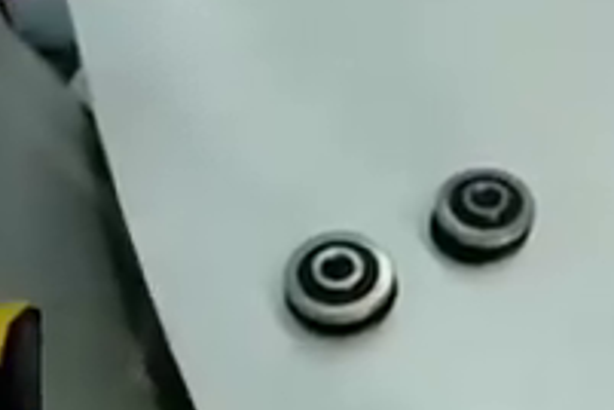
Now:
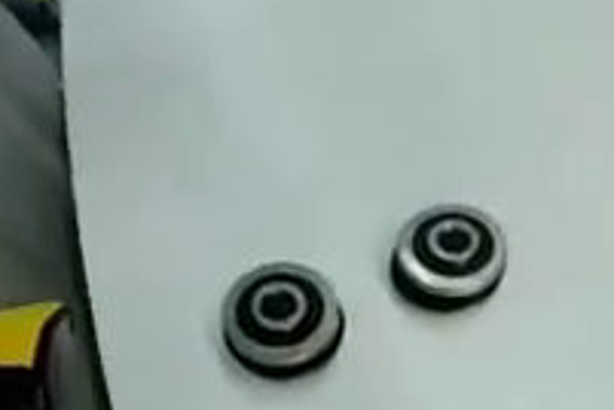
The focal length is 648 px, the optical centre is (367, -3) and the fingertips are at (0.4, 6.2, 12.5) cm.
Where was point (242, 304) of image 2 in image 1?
[303, 268]
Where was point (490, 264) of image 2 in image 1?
[520, 217]
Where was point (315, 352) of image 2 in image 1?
[372, 309]
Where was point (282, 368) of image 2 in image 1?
[343, 326]
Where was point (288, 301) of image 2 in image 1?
[346, 263]
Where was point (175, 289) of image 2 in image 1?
[233, 258]
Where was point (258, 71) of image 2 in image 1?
[276, 63]
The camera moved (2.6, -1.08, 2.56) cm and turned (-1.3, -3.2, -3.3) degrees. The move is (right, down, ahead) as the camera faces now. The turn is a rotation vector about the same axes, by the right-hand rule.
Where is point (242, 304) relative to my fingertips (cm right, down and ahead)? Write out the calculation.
In image 1: (303, 268)
Lens distortion: noticeable, but triangulation still works here
With the camera's turn undone = (303, 268) rotated by (1.3, 3.2, 3.3) degrees = (325, 247)
Disparity in x = 325 - 242 = 83 px
Pixels from centre = 325 - 367 = -42 px
Depth = (focal length * move right - pixels from centre * move ahead) / disparity = (648 * 2.6 - (-42) * 2.56) / 83 = (1684.8 - (-107.52)) / 83 = 1792.32 / 83 = 21.6 cm
Right of the camera ~ -4.6 cm
Down from the camera ~ 11.3 cm
Offset = (right, down, depth) - fingertips = (-4.6, 11.3, 21.6) - (0.4, 6.2, 12.5) = (-5.0, 5.1, 9.1) cm
If I closed now, would that point be between the fingertips? no
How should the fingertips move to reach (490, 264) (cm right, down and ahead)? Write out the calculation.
In image 1: (520, 217)
Lens distortion: noticeable, but triangulation still works here
With the camera's turn undone = (520, 217) rotated by (1.3, 3.2, 3.3) degrees = (545, 213)
Disparity in x = 545 - 490 = 55 px
Pixels from centre = 545 - 367 = 178 px
Depth = (focal length * move right - pixels from centre * move ahead) / disparity = (648 * 2.6 - 178 * 2.56) / 55 = (1684.8 - 455.68) / 55 = 1229.12 / 55 = 22.3 cm
Right of the camera ~ 4.5 cm
Down from the camera ~ 9.9 cm
Offset = (right, down, depth) - fingertips = (4.5, 9.9, 22.3) - (0.4, 6.2, 12.5) = (4.1, 3.7, 9.8) cm
If I closed now, would that point be between the fingertips? no
